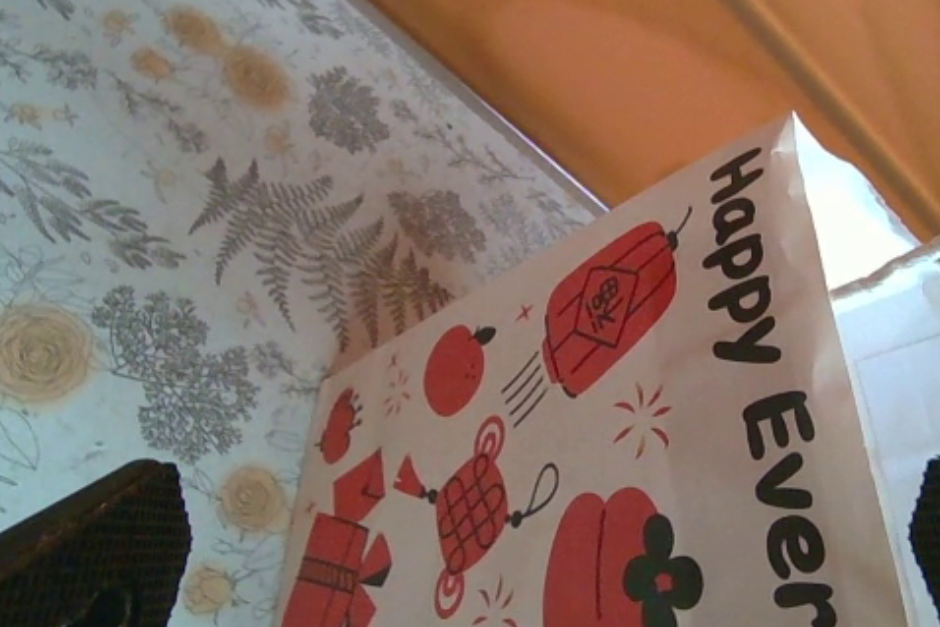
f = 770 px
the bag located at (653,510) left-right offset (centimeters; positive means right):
2.8
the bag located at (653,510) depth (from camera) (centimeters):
19.7
